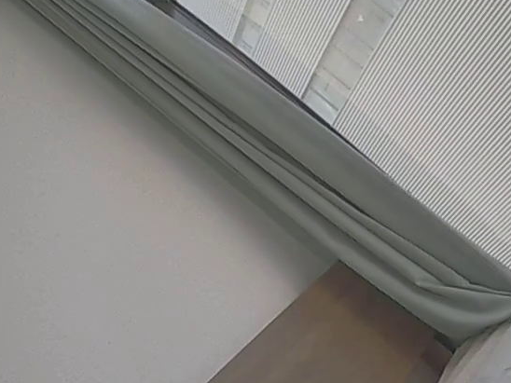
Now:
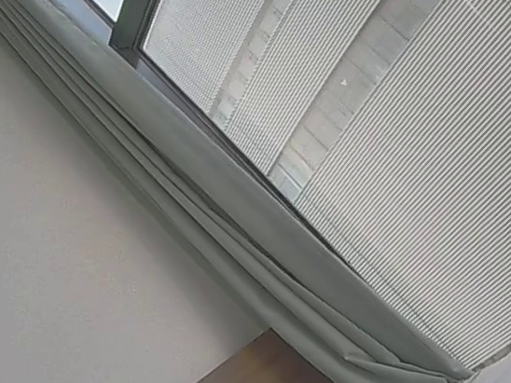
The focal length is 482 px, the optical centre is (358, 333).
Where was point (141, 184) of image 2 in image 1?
[195, 133]
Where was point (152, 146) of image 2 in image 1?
[203, 94]
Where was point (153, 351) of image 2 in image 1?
[228, 293]
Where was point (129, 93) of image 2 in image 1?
[172, 44]
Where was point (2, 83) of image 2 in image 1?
[37, 51]
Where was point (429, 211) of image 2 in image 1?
[489, 133]
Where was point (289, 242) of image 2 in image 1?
[353, 175]
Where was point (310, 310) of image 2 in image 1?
[379, 240]
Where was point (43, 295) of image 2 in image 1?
[114, 250]
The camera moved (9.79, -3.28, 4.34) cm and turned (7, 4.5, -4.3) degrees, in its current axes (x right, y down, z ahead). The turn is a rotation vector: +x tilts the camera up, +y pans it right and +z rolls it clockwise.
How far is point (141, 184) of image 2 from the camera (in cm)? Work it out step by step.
Match in image 1: (195, 133)
Lens distortion: too large to triangulate
Depth ~ 143.2 cm
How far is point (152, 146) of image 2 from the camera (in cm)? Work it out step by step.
Match in image 1: (203, 94)
Lens distortion: too large to triangulate
Depth ~ 137.3 cm
